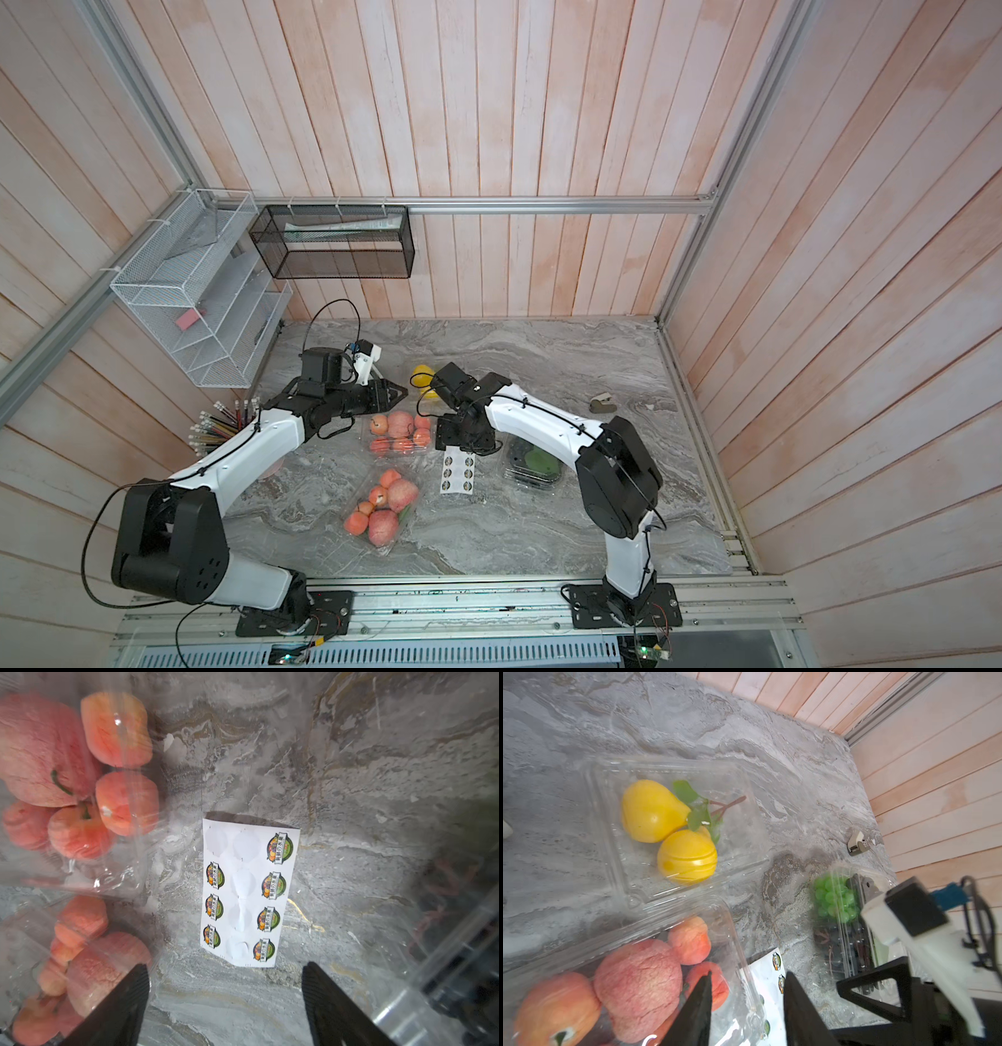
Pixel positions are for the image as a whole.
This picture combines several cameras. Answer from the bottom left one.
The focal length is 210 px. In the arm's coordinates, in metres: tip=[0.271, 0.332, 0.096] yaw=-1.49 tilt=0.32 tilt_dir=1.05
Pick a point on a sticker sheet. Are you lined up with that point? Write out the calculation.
Sticker sheet: pixel (247, 892)
Spot straight below the gripper: (255, 892)
Gap right in the picture ≈ -0.007 m
Gap up in the picture ≈ 0.000 m
Picture right, in the arm's axes = (cos(yaw), sin(yaw)) = (cos(-1.49), sin(-1.49)) = (0.081, -0.997)
Picture up, in the arm's axes = (-sin(yaw), cos(yaw)) = (0.997, 0.081)
Move = gap right × picture right + gap up × picture up = -0.007 × (0.081, -0.997) + 0.000 × (0.997, 0.081) = (-0.001, 0.007) m
Goal = tip + move = (0.271, 0.332) + (-0.001, 0.007) = (0.270, 0.339) m
Distance to move = √((-0.001)² + 0.007²) = 0.007 m
Lined up (within 0.02 m)? 0.007 < 0.02, so yes
